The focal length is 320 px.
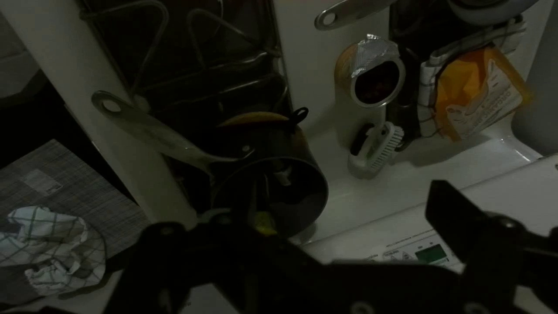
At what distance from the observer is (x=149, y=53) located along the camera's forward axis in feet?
1.311

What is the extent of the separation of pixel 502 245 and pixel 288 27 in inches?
15.79

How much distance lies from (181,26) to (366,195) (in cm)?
48.7

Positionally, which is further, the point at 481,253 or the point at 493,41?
the point at 493,41

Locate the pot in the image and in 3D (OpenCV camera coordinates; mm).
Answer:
[283,141], at (3, -22, 418)

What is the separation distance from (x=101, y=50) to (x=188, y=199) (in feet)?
0.885

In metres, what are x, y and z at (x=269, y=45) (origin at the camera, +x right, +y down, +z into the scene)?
(-0.016, -0.157, 0.444)

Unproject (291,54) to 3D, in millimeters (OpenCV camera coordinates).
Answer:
(15, -150, 459)

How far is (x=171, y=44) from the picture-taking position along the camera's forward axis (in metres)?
0.408

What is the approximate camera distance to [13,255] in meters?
0.650

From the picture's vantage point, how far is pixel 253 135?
16.36 inches

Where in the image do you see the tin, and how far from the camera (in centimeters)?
[345,71], 46.7 centimeters

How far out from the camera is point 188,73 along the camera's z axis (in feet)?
1.426

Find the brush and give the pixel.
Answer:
(378, 147)

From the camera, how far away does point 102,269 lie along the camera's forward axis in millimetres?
757

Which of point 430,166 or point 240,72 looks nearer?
point 240,72

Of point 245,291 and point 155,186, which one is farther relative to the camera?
point 155,186

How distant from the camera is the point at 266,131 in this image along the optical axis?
42.4 cm

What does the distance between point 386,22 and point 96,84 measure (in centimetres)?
41.0

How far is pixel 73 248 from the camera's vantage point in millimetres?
699
